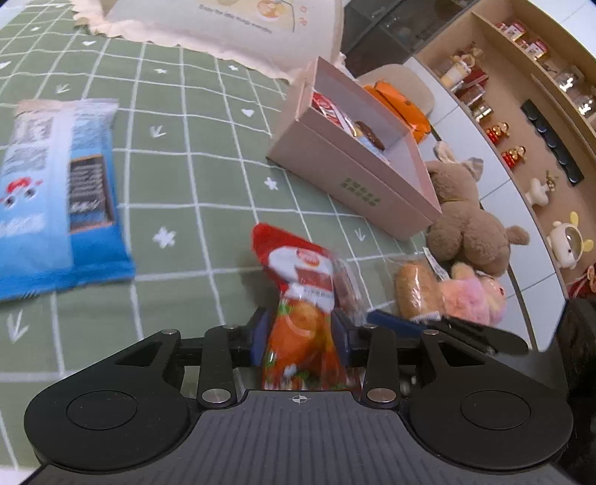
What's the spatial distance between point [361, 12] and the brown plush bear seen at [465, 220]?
72.8 inches.
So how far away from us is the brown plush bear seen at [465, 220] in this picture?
13.8 inches.
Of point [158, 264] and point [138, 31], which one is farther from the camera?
Point [138, 31].
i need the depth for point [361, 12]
54.4 inches.
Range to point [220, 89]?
10.6 inches.
